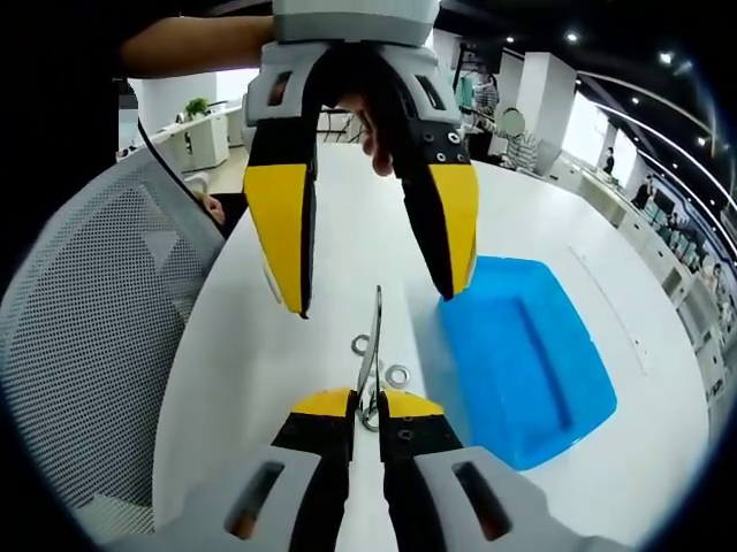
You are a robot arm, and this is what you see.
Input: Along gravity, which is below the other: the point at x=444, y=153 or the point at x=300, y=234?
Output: The point at x=300, y=234
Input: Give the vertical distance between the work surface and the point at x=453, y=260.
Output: Roughly 0.118 metres
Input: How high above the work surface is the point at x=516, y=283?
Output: Roughly 0.026 metres
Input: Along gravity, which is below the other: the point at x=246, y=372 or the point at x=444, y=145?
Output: The point at x=246, y=372
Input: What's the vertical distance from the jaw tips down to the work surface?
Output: Roughly 0.035 metres
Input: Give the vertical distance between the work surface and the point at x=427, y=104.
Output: Roughly 0.164 metres
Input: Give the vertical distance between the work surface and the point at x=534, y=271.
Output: Roughly 0.043 metres
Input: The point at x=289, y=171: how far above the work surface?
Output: Roughly 0.140 metres
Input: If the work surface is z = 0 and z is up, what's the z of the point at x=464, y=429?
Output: Roughly 0.000 metres
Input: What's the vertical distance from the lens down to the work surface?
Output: Roughly 0.166 metres
